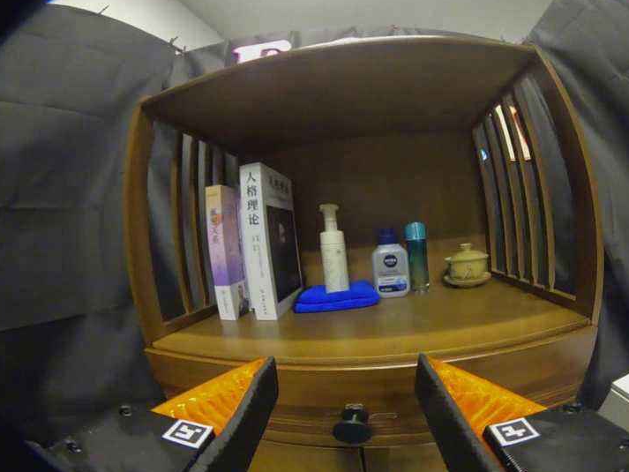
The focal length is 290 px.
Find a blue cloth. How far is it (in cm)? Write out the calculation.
Pixel: (314, 300)
Edges: (296, 301), (376, 292)
Span in the image = √((376 - 296)² + (301 - 292)²) = 81 px
Real span ≈ 12.8 cm
Depth = focal length · real span / span in the image = 290 · 12.8 / 81 = 45.8 cm
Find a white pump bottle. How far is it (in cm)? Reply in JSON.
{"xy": [333, 263], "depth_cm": 51.1}
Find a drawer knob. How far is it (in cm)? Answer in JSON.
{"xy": [349, 430], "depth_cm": 21.5}
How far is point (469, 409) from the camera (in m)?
0.088
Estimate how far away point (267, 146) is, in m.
0.587
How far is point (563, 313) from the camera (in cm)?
27.8
